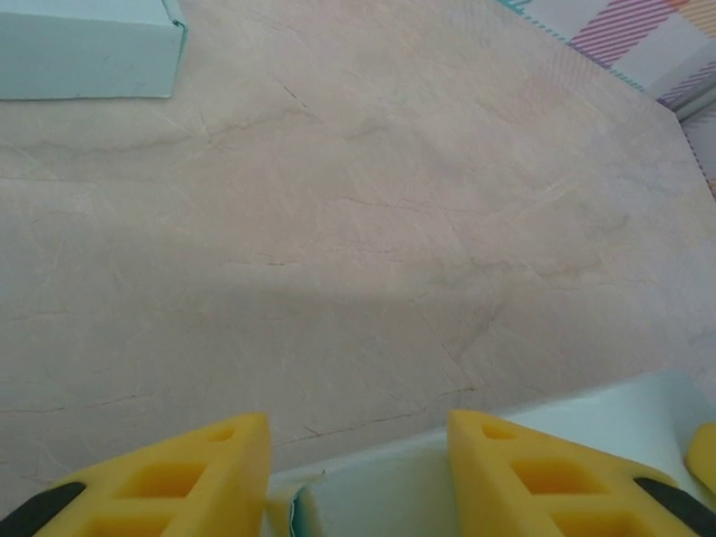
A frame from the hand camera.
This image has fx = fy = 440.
**Question:** How far forward of the tool tip is the pale teal paper box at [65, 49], along the tool axis? [cm] Tell me briefly.
**Answer:** 12.3 centimetres forward.

**Question:** What's the planar correction from the current tool axis to the pale teal paper box? [cm] Tell me briefly.
**Answer:** Shift 11.3 centimetres left and 7.5 centimetres up.

